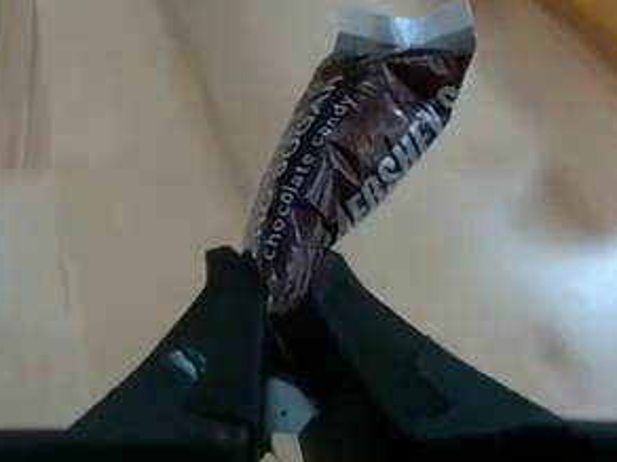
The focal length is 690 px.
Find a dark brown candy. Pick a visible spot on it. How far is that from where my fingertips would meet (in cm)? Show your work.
Where the fingertips would meet: pixel (289, 290), depth: about 10.9 cm
Dark brown candy: pixel (377, 104), depth: about 9.7 cm
Ahead = object depth - fingertip depth = 9.7 - 10.9 = -1.2 cm
Right of the fingertips: about 1.1 cm
Down from the fingertips: about -2.8 cm
Distance = sqrt(ahead^2 + right^2 + down^2) = sqrt((-1.2)^2 + 1.1^2 + (-2.8)^2) = 3.2 cm
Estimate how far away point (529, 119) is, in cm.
26.7
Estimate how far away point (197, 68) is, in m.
0.26
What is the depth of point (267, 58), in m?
0.27
